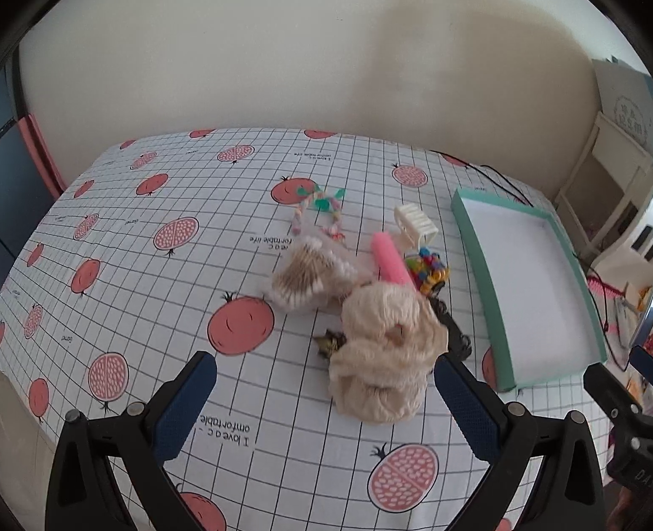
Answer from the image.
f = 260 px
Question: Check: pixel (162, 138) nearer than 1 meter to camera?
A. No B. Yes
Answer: B. Yes

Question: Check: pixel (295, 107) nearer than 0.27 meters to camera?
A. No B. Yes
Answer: A. No

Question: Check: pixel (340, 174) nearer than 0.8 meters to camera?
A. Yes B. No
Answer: A. Yes

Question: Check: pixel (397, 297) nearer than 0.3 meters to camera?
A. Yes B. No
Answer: A. Yes

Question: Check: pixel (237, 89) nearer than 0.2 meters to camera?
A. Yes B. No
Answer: B. No

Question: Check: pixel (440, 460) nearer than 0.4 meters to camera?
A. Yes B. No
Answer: A. Yes

